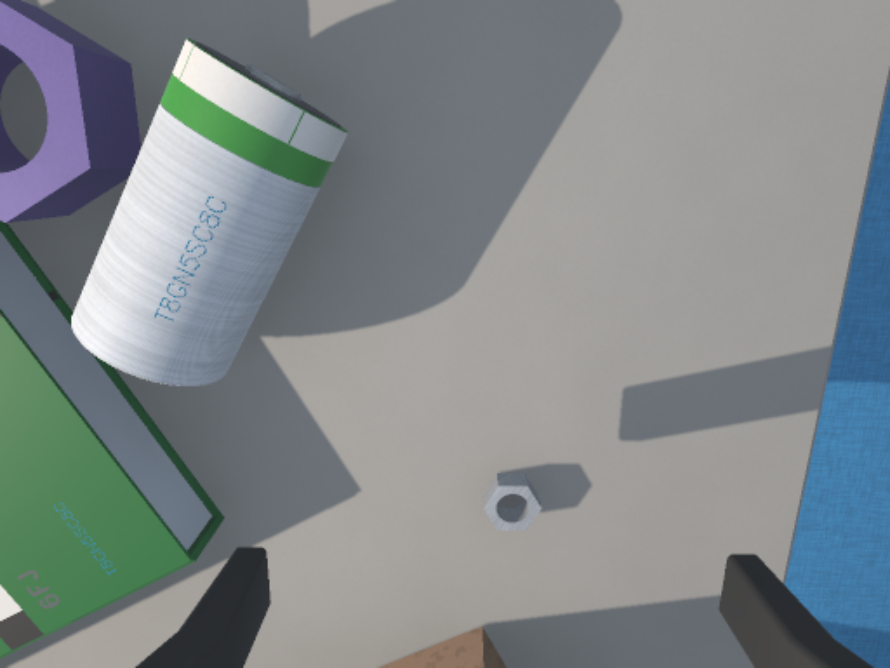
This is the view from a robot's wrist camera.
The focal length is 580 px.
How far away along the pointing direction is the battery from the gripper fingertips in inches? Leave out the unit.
0.3
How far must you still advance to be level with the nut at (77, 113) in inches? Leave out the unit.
0.8
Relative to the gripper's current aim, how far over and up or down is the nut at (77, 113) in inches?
left: 3.2 and up: 3.5
